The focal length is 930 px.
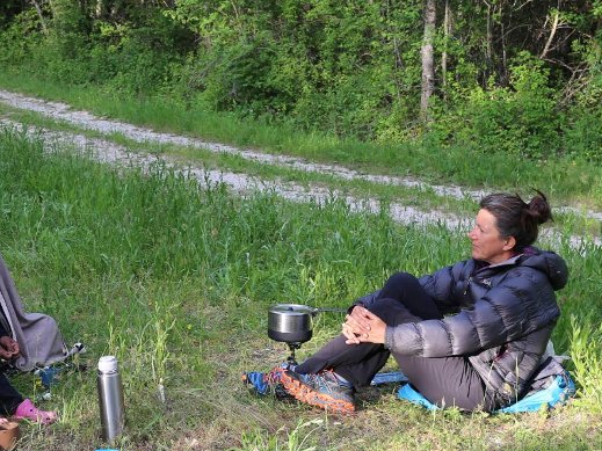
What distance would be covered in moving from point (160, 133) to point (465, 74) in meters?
4.80

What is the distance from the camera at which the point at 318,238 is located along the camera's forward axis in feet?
23.1

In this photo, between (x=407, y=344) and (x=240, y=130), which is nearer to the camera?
(x=407, y=344)

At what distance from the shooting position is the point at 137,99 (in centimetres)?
1774

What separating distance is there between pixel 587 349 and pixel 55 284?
3532 mm

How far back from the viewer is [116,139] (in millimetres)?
13435

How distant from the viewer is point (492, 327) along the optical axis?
164 inches

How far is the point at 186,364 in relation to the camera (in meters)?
5.04

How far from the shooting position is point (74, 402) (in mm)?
4503

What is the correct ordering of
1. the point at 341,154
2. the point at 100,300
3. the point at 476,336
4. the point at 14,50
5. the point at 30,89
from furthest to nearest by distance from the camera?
1. the point at 14,50
2. the point at 30,89
3. the point at 341,154
4. the point at 100,300
5. the point at 476,336

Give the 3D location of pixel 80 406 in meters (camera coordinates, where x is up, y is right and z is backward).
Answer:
(-0.88, -1.07, -4.49)

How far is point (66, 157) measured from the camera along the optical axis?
9845 mm

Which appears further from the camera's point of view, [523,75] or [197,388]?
[523,75]

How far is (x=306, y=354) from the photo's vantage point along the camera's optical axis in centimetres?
533

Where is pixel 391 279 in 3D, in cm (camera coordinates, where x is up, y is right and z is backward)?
(-27, 45, -470)

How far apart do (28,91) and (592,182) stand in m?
12.2

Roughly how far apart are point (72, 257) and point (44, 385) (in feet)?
6.35

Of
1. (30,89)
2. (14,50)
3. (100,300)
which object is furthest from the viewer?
(14,50)

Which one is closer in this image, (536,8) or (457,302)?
(457,302)

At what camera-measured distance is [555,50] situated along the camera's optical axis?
1441cm

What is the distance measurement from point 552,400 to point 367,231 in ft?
9.36

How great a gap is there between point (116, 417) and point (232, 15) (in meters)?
14.4

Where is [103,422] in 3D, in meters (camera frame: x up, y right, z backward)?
(-0.90, -0.90, -4.24)
